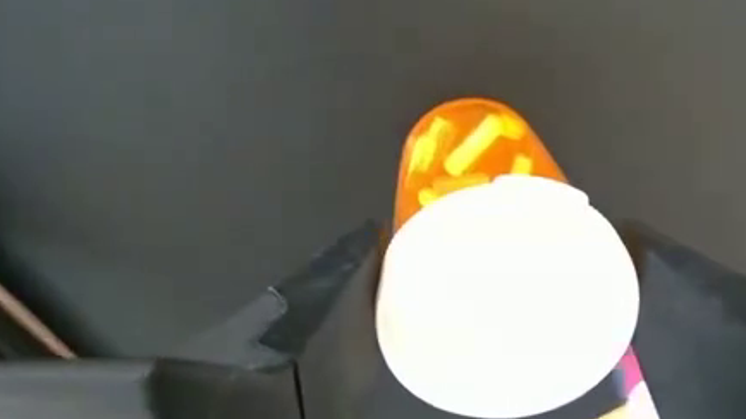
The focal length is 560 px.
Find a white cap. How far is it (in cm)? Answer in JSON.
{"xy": [509, 280], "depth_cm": 9.1}
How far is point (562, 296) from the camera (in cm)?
9.1
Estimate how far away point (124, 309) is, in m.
0.18
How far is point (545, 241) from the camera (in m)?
0.09
